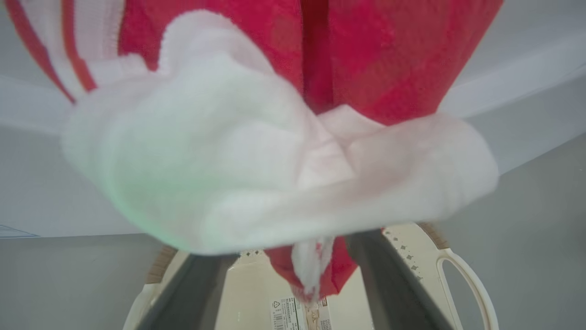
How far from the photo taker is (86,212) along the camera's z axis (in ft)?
0.704

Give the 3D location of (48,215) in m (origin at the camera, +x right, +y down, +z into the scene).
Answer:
(-0.232, 0.034, 0.200)

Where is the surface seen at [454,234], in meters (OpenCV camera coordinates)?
(0.324, 0.111, 0.434)

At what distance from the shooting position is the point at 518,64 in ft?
0.383

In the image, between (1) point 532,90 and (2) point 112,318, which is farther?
(2) point 112,318

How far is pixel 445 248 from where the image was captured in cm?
23.5

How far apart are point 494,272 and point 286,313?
1.367 ft

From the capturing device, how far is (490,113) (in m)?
0.134

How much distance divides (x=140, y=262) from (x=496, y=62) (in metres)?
0.412

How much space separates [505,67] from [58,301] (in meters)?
0.490

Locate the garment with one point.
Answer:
[274, 151]

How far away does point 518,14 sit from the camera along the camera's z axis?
0.096 meters

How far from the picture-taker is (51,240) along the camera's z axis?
287 mm

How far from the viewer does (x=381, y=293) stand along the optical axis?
0.062 metres

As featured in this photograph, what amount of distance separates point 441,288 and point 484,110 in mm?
202

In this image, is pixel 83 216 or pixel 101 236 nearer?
pixel 83 216

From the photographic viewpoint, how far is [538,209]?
0.524 metres

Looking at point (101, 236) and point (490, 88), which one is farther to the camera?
point (101, 236)
